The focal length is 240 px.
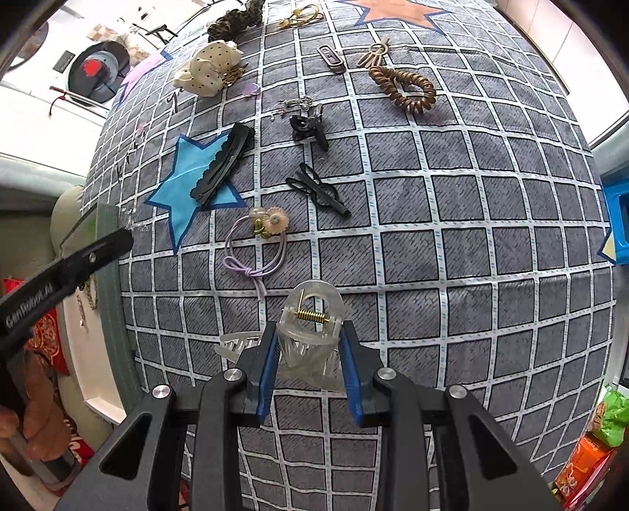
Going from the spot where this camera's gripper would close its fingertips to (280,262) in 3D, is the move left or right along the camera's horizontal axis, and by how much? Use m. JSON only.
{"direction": "left", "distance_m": 0.021}

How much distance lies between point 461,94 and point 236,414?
266 millimetres

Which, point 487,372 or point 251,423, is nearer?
point 251,423

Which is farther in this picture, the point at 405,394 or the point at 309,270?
the point at 309,270

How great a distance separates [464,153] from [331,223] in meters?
0.120

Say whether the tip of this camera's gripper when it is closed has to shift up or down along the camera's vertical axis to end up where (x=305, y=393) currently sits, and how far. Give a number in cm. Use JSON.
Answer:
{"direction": "down", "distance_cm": 5.9}

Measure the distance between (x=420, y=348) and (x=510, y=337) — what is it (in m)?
0.075

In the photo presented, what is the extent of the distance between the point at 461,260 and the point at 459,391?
0.108m

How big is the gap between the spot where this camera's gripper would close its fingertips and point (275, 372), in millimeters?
41

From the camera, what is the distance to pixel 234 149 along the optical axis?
188 mm

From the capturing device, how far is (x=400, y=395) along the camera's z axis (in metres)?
0.065

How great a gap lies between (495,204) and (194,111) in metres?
0.311

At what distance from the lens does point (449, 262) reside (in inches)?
5.67

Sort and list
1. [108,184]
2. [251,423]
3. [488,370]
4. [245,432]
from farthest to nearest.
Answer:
1. [108,184]
2. [245,432]
3. [488,370]
4. [251,423]

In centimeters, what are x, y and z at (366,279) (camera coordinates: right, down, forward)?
(3.9, 0.7, 15.9)

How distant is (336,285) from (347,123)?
0.420 ft

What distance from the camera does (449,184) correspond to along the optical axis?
0.145 meters

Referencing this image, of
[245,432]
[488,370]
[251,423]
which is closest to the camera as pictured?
[251,423]

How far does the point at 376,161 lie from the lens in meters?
0.159

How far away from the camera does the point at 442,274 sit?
0.145 metres

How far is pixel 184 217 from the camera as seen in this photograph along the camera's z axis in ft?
0.671

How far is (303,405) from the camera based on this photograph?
167mm

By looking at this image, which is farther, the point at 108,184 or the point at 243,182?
the point at 108,184

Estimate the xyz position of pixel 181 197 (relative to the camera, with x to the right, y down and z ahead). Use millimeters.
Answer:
(-124, -69, 207)

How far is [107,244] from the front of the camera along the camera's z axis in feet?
0.390

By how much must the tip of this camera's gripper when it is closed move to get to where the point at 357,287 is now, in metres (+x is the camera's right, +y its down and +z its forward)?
(0.032, -0.024, 0.031)

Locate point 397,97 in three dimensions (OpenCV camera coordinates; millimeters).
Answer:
(70, -135, 146)
